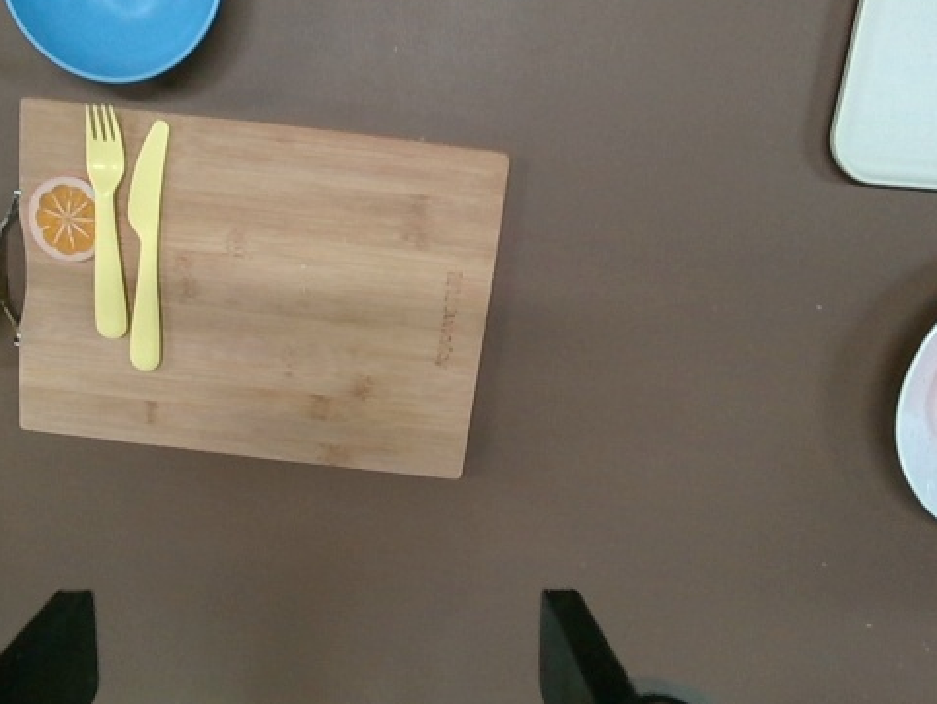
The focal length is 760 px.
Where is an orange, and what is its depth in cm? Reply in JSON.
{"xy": [61, 205], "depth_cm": 51.1}
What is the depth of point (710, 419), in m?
0.558
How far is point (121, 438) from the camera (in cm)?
55.5
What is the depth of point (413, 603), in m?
0.599
